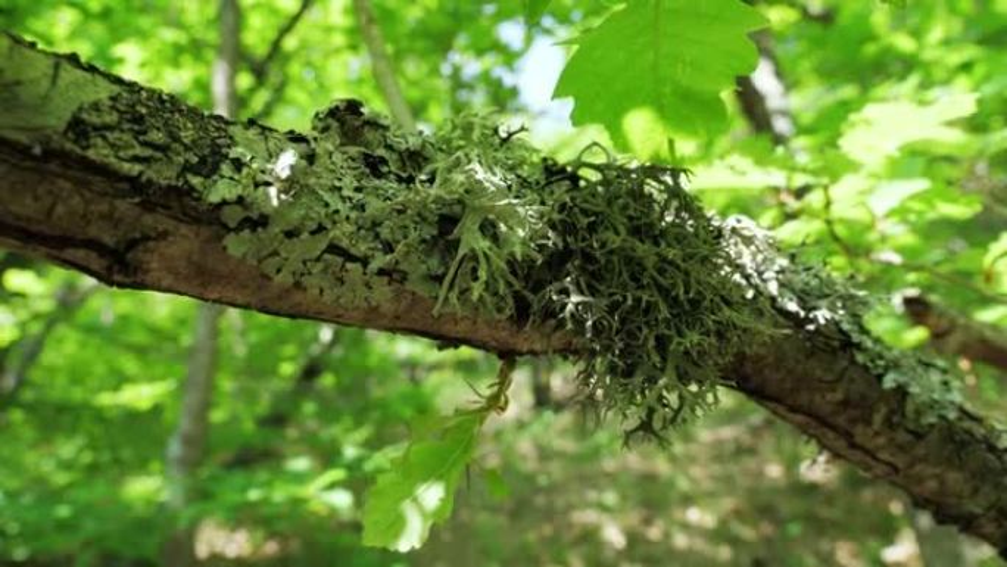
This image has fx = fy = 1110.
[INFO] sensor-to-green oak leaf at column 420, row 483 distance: 45.1 cm
